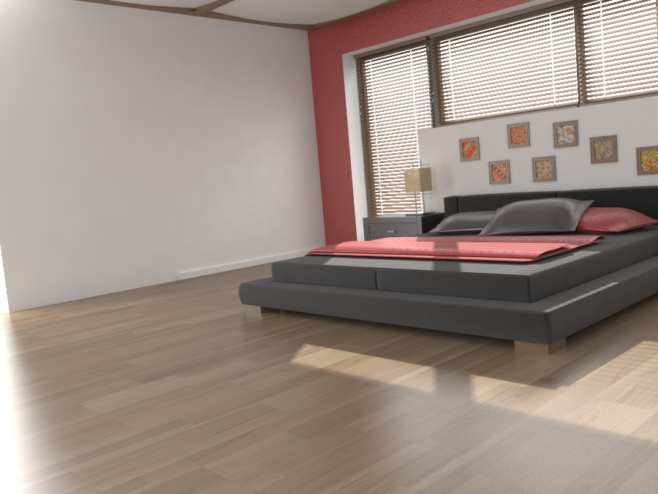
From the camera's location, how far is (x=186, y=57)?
6084mm

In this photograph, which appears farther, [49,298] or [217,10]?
[217,10]

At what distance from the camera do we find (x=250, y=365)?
297 cm

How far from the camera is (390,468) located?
71.3 inches

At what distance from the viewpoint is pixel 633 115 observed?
466 centimetres

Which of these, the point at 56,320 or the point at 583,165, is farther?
the point at 583,165

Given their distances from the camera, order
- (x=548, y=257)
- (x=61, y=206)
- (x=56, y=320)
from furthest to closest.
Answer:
(x=61, y=206)
(x=56, y=320)
(x=548, y=257)

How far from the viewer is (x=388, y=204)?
6.84 meters

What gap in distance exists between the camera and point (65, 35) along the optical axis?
5.31 m

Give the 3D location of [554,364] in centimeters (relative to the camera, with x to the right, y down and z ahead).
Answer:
(91, 47, 260)

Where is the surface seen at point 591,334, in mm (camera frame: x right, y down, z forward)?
(1211, 404, 2978)

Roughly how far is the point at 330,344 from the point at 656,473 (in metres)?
1.78

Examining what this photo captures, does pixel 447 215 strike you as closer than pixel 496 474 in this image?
No

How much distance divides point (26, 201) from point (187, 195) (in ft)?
4.75

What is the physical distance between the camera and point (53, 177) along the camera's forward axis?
526cm

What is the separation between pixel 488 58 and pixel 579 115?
121 centimetres

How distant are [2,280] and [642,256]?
15.0 ft

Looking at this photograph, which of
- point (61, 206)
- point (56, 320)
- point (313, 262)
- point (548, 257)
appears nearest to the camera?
point (548, 257)

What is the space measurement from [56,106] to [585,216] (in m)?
4.15

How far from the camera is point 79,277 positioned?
542cm

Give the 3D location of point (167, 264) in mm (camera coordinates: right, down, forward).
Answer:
(-1483, 161, 5985)

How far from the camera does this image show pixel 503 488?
1640mm

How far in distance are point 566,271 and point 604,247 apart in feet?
2.00
